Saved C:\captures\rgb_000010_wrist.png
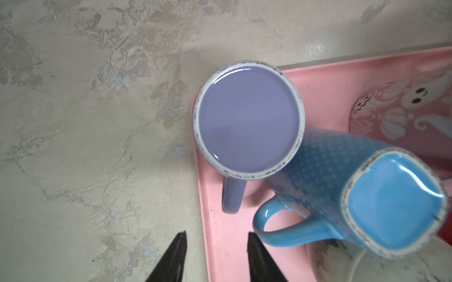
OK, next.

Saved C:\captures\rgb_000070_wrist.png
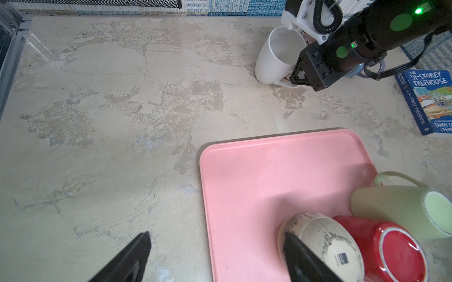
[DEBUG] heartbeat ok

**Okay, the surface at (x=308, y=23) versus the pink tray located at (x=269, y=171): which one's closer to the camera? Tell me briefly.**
The nearer one is the surface at (x=308, y=23).

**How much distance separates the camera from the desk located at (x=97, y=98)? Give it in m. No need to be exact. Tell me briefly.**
Roughly 0.33m from the viewpoint.

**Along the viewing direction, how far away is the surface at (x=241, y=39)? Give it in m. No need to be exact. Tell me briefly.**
The camera is 0.46m from the surface at (x=241, y=39).

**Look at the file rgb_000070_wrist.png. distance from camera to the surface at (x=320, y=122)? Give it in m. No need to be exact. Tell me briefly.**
0.39m, roughly.

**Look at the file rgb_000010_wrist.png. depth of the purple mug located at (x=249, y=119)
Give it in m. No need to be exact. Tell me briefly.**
0.11m.

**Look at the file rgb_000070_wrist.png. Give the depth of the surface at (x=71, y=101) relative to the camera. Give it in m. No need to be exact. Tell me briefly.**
That's 0.32m.

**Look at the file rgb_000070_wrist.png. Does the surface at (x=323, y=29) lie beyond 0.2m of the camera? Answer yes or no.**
yes

